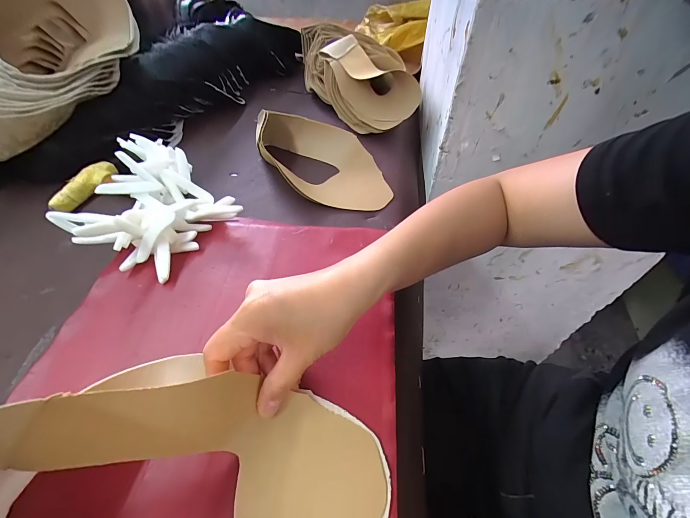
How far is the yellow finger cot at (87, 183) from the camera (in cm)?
43.4
